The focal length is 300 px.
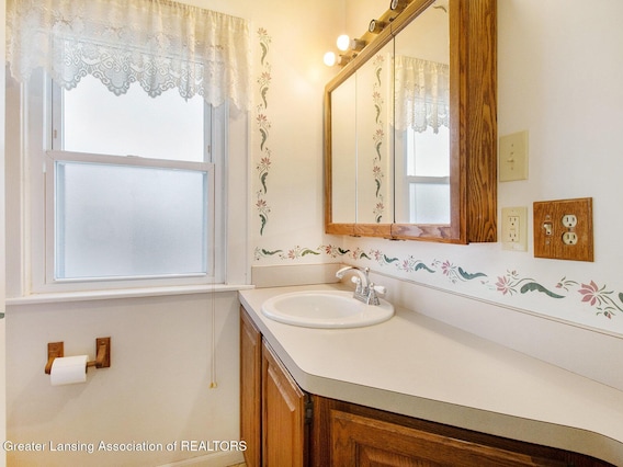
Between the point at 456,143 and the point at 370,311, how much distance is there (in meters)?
0.65

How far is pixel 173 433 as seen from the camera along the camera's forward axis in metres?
1.45

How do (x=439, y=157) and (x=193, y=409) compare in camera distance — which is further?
(x=193, y=409)

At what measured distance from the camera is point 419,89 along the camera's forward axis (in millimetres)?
1020

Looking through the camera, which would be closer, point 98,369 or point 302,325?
point 302,325

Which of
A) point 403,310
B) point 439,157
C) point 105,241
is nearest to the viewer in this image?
point 439,157

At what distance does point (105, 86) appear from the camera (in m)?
1.33

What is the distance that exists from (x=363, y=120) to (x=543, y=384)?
3.81 feet

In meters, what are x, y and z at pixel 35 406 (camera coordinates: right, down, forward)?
(-1.14, 0.71, 1.27)

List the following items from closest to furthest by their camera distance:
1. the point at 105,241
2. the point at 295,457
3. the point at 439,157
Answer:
1. the point at 295,457
2. the point at 439,157
3. the point at 105,241

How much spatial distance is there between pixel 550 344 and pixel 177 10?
190 centimetres

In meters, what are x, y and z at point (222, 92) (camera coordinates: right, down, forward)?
(-0.43, -0.68, 1.46)

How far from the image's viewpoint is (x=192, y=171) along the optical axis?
5.07 feet

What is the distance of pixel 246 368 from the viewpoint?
138cm

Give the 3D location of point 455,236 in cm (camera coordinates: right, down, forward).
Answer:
(41, 1, 85)

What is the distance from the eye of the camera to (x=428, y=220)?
38.6 inches

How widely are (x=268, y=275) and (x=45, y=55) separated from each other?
1.30 metres

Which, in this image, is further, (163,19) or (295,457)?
(163,19)

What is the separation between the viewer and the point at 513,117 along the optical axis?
0.82 metres

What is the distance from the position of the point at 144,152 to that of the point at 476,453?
1.66 metres

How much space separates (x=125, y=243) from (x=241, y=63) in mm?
1043

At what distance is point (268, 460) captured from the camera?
104cm

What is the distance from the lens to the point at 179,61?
1.39 metres
